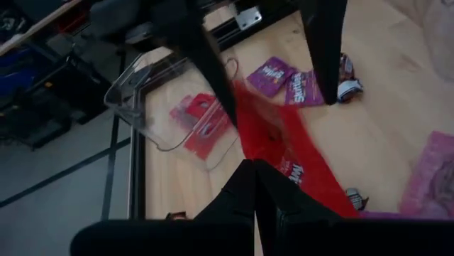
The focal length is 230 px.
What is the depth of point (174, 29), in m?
0.123
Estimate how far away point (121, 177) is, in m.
1.667
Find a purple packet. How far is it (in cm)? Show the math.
Position in the image: (267, 79)
Opposite edges: (258, 90), (282, 61)
Apparent span = √((282 - 258)² + (90 - 61)²) = 38 px
True span ≈ 7.0 cm
Distance from the camera = focal length × true span / apparent span = 230 × 7.0 / 38 = 42.4 cm
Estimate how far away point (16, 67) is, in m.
2.389
